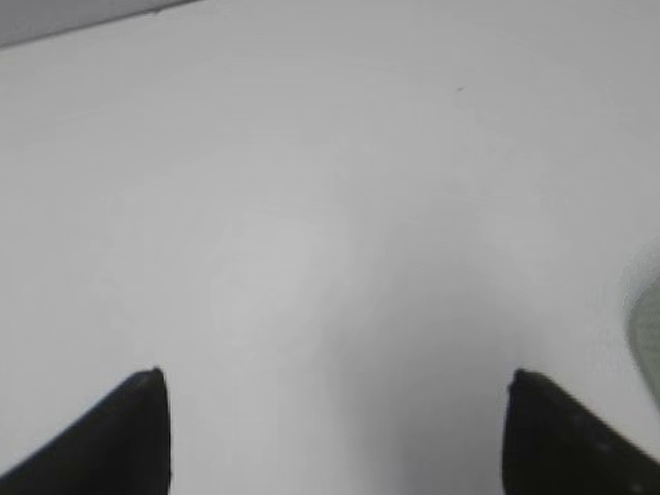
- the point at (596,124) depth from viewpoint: 15.6 inches
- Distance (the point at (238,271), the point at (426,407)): 5.1 inches
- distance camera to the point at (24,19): 15.9 inches
